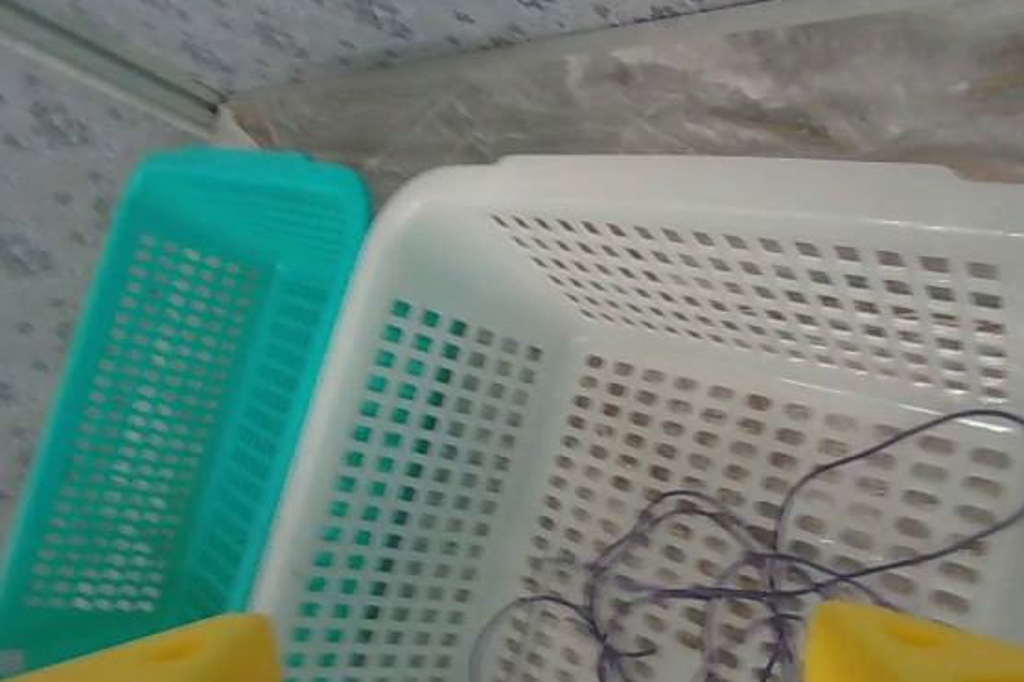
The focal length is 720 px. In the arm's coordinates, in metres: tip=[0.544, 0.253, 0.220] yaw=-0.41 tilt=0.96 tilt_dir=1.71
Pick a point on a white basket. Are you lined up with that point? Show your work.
White basket: at (577, 336)
Spot straight below the gripper: (880, 620)
Gap right in the picture ≈ -0.108 m
Gap up in the picture ≈ 0.125 m
Picture right, in the arm's axes = (cos(yaw), sin(yaw)) = (cos(-0.41), sin(-0.41)) = (0.917, -0.399)
Picture up, in the arm's axes = (-sin(yaw), cos(yaw)) = (0.399, 0.917)
Move = gap right × picture right + gap up × picture up = -0.108 × (0.917, -0.399) + 0.125 × (0.399, 0.917) = (-0.049, 0.158) m
New position = tip + move = (0.544, 0.253) + (-0.049, 0.158) = (0.495, 0.411) m
Length of the move = √((-0.049)² + 0.158²) = 0.165 m
Lined up (within 0.02 m)? 0.165 ≥ 0.02, so no
